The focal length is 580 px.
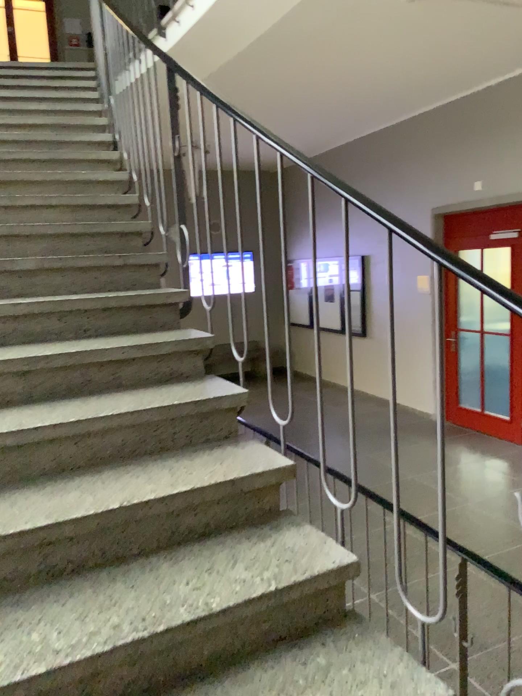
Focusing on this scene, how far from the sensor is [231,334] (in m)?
2.06

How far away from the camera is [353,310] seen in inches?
54.0

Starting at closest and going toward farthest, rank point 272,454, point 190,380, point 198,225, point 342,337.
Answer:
point 342,337 < point 272,454 < point 190,380 < point 198,225

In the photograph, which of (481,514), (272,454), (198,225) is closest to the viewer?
(272,454)

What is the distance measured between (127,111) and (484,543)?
11.3 feet

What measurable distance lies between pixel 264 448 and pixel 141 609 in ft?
2.09

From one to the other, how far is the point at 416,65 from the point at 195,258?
3407 mm

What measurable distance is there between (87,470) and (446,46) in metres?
4.16

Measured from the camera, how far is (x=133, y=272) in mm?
2553

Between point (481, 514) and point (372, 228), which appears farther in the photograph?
point (481, 514)

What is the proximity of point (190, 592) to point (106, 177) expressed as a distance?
2.69m

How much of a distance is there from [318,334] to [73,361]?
944mm

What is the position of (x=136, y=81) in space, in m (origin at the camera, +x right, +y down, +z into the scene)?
(-0.64, -1.34, 2.99)

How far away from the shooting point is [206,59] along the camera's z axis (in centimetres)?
438

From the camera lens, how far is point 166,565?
142 cm

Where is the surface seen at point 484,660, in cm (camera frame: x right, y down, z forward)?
(104, 149, 269)

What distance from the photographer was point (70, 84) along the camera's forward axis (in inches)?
191

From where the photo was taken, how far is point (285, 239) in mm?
1647

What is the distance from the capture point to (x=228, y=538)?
1547 millimetres

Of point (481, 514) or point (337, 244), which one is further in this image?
point (481, 514)

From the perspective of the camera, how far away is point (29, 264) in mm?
2418

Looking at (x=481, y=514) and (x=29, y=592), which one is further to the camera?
(x=481, y=514)

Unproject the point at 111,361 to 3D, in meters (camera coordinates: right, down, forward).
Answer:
(-0.52, 0.07, 2.02)
